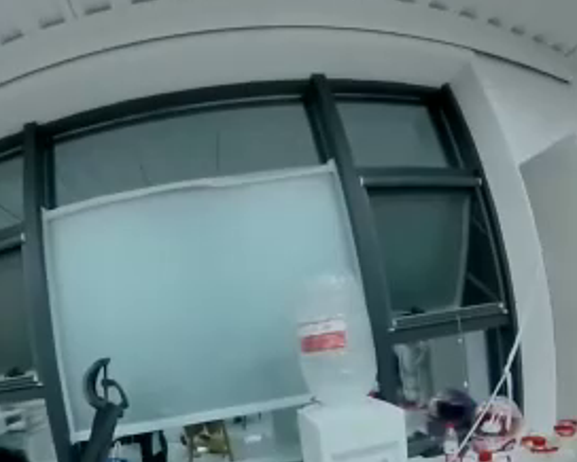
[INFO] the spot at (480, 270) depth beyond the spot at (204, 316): 0.50 meters
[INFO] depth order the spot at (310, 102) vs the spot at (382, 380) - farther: The spot at (310, 102)
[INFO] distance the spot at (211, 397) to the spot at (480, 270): 1.80 meters
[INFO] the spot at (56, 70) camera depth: 1.45 meters
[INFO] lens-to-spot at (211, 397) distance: 1.38 meters
